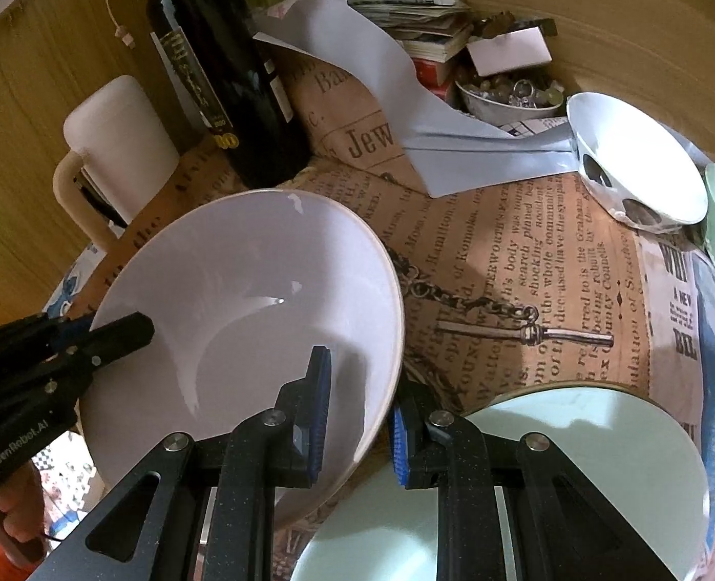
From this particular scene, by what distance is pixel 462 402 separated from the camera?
13.3cm

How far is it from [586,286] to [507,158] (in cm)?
12.0

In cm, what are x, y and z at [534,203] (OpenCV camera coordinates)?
(12.7, -6.1, 19.4)

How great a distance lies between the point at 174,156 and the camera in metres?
0.232

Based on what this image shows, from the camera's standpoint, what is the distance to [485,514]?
1.83 inches

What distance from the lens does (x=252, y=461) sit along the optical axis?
0.061m

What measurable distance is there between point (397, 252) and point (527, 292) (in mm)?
81

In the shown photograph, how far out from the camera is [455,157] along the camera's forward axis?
8.70 inches

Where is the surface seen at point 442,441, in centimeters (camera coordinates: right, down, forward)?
(2.2, 3.8, 7.2)

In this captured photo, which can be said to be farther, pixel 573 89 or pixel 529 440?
pixel 573 89

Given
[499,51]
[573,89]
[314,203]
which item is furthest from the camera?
[573,89]

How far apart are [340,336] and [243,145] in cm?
17.5

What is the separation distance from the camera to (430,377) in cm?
14.4

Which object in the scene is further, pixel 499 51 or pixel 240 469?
pixel 499 51

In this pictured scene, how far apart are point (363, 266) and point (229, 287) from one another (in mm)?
87

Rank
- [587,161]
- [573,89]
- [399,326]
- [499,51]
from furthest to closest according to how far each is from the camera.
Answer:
[573,89] > [499,51] > [587,161] > [399,326]

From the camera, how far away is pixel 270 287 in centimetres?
16.5

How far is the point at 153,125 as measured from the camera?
197 millimetres

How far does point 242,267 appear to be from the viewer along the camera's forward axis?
0.539 feet

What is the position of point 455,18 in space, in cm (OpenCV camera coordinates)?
(8.1, -21.8, 17.5)

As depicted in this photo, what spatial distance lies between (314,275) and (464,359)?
8.4 centimetres

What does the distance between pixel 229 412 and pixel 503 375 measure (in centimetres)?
13.8

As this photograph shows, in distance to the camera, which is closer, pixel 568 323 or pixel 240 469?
pixel 240 469
